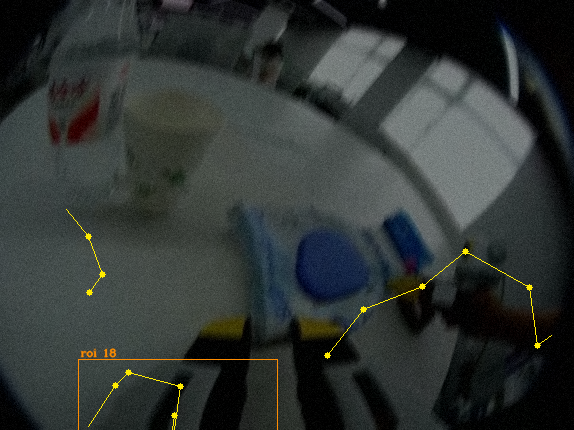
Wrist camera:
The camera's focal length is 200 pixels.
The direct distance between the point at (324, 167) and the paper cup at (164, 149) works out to 28.4 cm.
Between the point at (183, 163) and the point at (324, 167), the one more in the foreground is the point at (183, 163).
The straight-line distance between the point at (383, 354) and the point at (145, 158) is 27.5 cm.
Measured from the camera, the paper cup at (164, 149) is 9.5 cm away.
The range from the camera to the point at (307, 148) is 35.2 cm.
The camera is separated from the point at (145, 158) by 9.4 cm.
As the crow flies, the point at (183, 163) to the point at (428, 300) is 26.9 cm.
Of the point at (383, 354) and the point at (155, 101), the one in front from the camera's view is the point at (155, 101).
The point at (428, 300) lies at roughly 16.2 cm from the camera.
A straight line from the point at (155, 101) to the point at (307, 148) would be 28.5 cm long.
